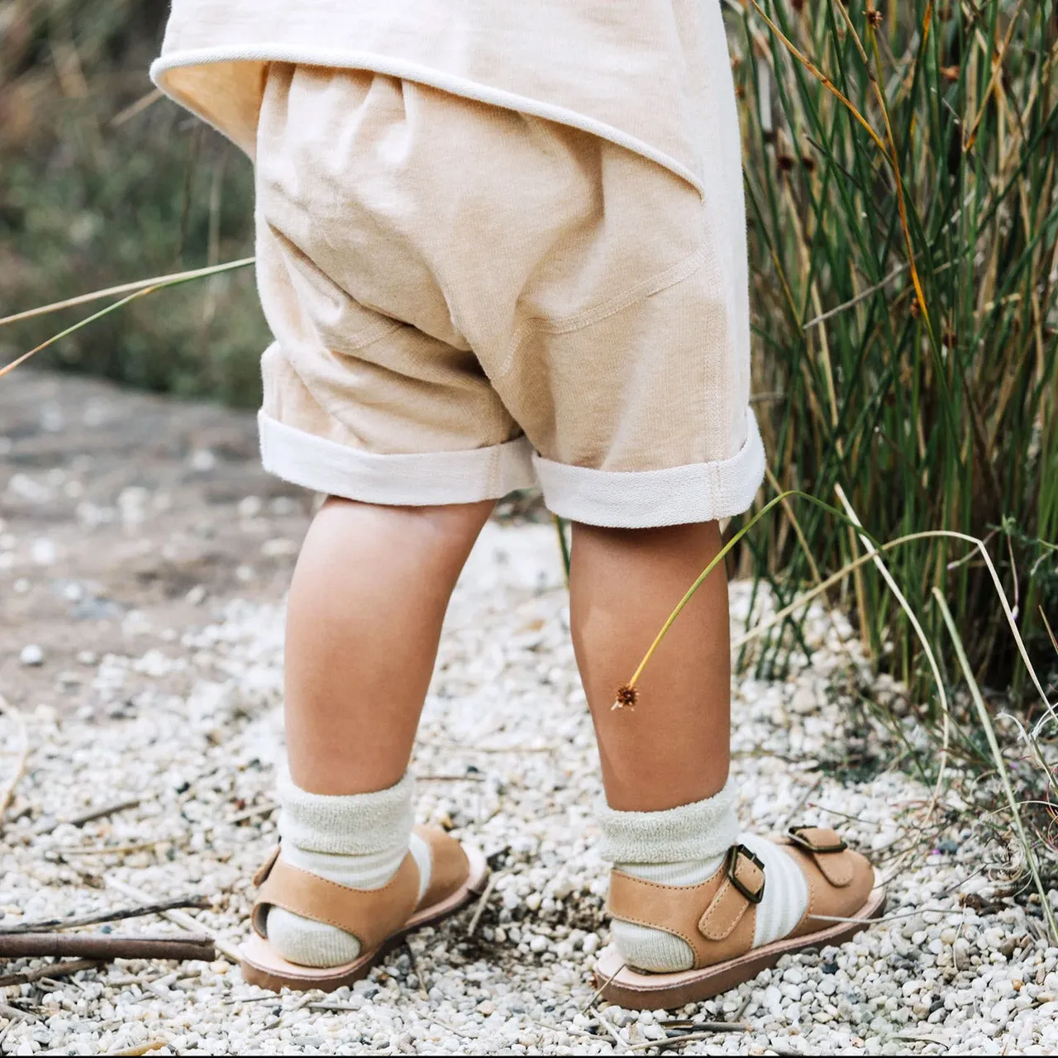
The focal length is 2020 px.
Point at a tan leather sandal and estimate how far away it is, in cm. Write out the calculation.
Pixel: (734, 919)
Edge pixels: (595, 970), (874, 871)
Size in the image = sqrt((874 - 595)^2 + (970 - 871)^2) = 296 px
Actual size: about 13.3 cm
Depth = focal length * actual size / size in the image = 2020 * 13.3 / 296 = 90.8 cm
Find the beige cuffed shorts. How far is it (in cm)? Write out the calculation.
Pixel: (498, 310)
Edge pixels: (260, 192), (760, 441)
Size in the image = sqrt((760 - 260)^2 + (441 - 192)^2) = 559 px
Actual size: about 23.1 cm
Depth = focal length * actual size / size in the image = 2020 * 23.1 / 559 = 83.5 cm
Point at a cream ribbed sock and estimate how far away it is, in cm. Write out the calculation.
Pixel: (692, 864)
Edge pixels: (603, 856), (807, 892)
Size in the image = sqrt((807 - 603)^2 + (892 - 856)^2) = 207 px
Actual size: about 9.1 cm
Depth = focal length * actual size / size in the image = 2020 * 9.1 / 207 = 88.8 cm
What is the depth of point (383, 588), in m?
0.873
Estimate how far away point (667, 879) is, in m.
0.892
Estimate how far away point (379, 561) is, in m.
0.875
